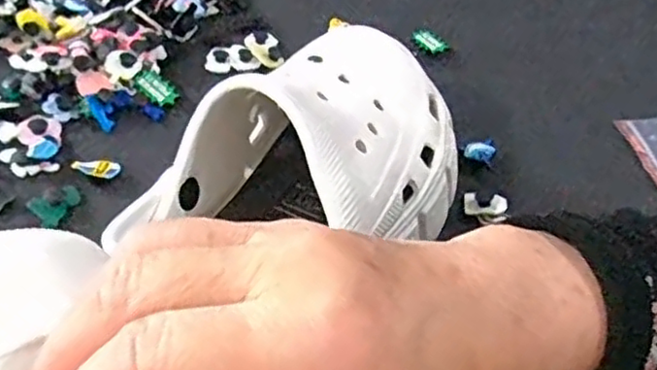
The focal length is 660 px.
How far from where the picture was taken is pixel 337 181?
28.6 centimetres

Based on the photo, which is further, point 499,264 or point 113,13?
point 113,13

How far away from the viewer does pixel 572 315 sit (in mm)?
190

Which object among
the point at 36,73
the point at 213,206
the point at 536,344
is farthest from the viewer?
the point at 36,73

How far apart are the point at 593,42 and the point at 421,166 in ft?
1.376

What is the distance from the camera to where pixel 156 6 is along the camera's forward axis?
0.527 meters

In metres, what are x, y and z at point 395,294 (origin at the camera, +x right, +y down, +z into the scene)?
(0.016, 0.026, 0.154)

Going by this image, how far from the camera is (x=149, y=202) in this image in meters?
0.291

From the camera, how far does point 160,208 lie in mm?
290

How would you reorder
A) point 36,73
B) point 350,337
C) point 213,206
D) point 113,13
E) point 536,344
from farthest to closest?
point 113,13
point 36,73
point 213,206
point 536,344
point 350,337

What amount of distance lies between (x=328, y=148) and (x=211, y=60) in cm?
23.6

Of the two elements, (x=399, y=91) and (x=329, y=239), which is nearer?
(x=329, y=239)

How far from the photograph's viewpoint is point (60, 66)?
18.35 inches

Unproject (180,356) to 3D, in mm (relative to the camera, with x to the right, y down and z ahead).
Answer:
(-29, 35, 138)

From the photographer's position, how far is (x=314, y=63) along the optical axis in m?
0.361

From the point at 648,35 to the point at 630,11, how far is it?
30mm

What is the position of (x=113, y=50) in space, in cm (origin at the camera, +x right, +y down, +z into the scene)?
(-15.1, -9.6, 48.2)

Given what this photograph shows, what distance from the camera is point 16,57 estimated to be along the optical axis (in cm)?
48.9

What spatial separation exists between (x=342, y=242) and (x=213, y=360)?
0.132 feet

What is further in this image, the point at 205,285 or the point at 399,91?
the point at 399,91

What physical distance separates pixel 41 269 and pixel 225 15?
382 millimetres

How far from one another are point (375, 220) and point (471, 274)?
4.26 inches

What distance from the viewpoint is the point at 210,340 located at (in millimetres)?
140
